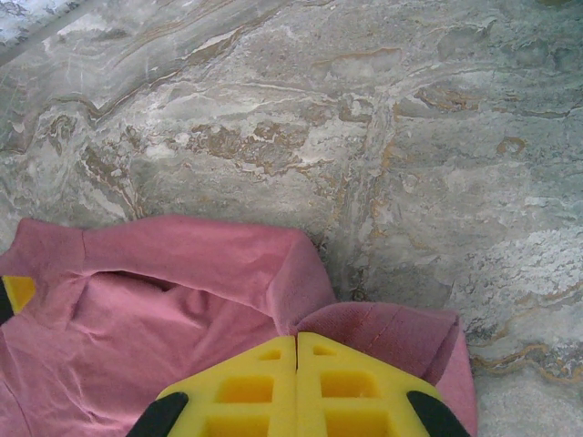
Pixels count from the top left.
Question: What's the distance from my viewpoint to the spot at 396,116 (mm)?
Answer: 248 millimetres

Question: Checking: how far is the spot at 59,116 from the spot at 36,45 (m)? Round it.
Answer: 0.12 metres

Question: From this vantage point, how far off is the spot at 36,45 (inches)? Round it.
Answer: 18 inches

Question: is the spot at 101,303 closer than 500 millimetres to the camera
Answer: yes

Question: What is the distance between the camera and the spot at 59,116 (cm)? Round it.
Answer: 42 centimetres

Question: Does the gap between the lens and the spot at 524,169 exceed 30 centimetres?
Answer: no

